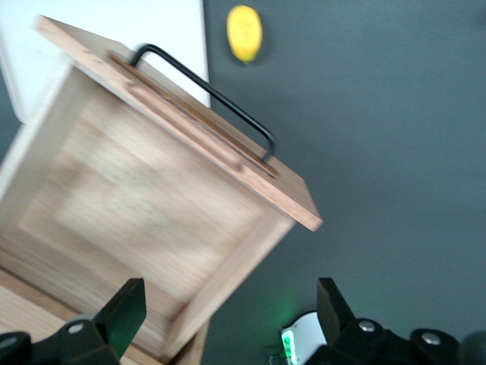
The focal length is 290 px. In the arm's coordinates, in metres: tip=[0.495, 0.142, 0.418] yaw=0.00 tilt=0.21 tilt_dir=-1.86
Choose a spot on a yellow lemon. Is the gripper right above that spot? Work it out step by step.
Yellow lemon: pixel (244, 24)
Going straight down, the gripper lands at: (255, 137)
Gap right in the image ≈ -0.014 m
Gap up in the image ≈ 0.187 m
Image right, in the arm's axes = (cos(yaw), sin(yaw)) = (cos(0.00), sin(0.00)) = (1.000, 0.000)
Image up, in the arm's axes = (-sin(yaw), cos(yaw)) = (0.000, 1.000)
Move = gap right × image right + gap up × image up = -0.014 × (1.000, 0.000) + 0.187 × (0.000, 1.000) = (-0.014, 0.187) m
Goal = tip + move = (0.495, 0.142) + (-0.014, 0.187) = (0.481, 0.329) m
Distance to move = √((-0.014)² + 0.187²) = 0.188 m
Lined up (within 0.02 m)? 0.188 ≥ 0.02, so no
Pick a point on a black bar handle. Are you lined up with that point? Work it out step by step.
Black bar handle: pixel (147, 47)
Going straight down, the gripper lands at: (255, 137)
Gap right in the image ≈ -0.094 m
Gap up in the image ≈ 0.135 m
Image right, in the arm's axes = (cos(yaw), sin(yaw)) = (cos(0.00), sin(0.00)) = (1.000, 0.000)
Image up, in the arm's axes = (-sin(yaw), cos(yaw)) = (0.000, 1.000)
Move = gap right × image right + gap up × image up = -0.094 × (1.000, 0.000) + 0.135 × (0.000, 1.000) = (-0.094, 0.135) m
Goal = tip + move = (0.495, 0.142) + (-0.094, 0.135) = (0.401, 0.277) m
Distance to move = √((-0.094)² + 0.135²) = 0.165 m
Lined up (within 0.02 m)? 0.165 ≥ 0.02, so no
